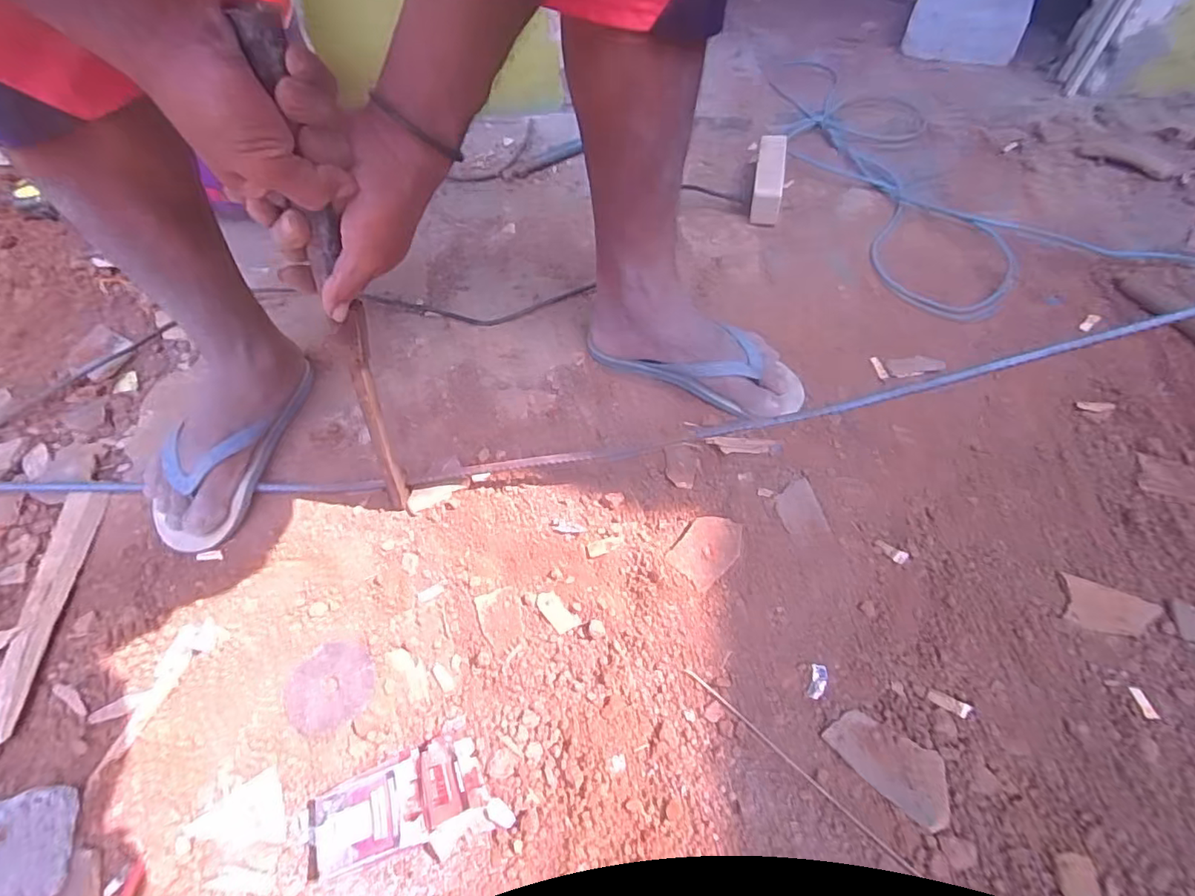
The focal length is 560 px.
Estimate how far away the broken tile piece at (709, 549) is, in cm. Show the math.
Edges: (737, 523), (687, 579)
Physical size ≈ 7.2 cm
Size in pixels = √((737 − 687)² + (579 − 523)²) = 75 px
Distance = focal length × physical size ÷ size in pixels = 560 × 7.2 ÷ 75 = 53.8 cm
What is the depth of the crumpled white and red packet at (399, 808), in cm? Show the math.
Edges: (307, 879), (490, 792)
Physical size ≈ 15.7 cm
Size in pixels = √((490 − 307)² + (879 − 792)²) = 203 px
Distance = focal length × physical size ÷ size in pixels = 560 × 15.7 ÷ 203 = 43.3 cm
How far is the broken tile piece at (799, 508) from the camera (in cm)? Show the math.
Edges: (794, 479), (823, 537)
Physical size ≈ 6.6 cm
Size in pixels = √((823 − 794)² + (537 − 479)²) = 65 px
Distance = focal length × physical size ÷ size in pixels = 560 × 6.6 ÷ 65 = 56.9 cm
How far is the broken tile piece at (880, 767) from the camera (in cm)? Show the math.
Edges: (831, 724), (950, 823)
Physical size ≈ 11.9 cm
Size in pixels = √((950 − 831)² + (823 − 724)²) = 155 px
Distance = focal length × physical size ÷ size in pixels = 560 × 11.9 ÷ 155 = 43.0 cm
